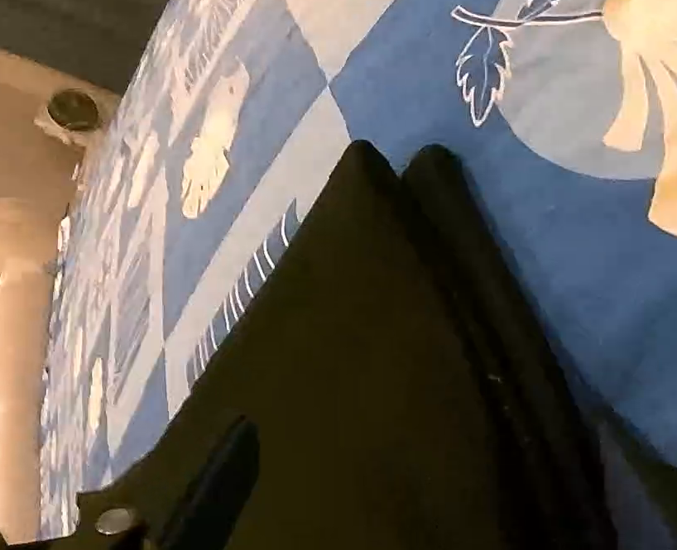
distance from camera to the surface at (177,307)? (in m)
Close to 0.361 m.
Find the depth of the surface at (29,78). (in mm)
It's roughly 2683 mm from the lens.
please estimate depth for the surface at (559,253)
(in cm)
The camera is 11.9 cm from the surface at (559,253).
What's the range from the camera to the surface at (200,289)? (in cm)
Roughly 32.5 cm from the viewpoint.
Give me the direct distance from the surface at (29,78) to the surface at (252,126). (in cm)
They're about 329.9 cm apart.
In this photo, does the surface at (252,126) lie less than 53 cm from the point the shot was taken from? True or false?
true
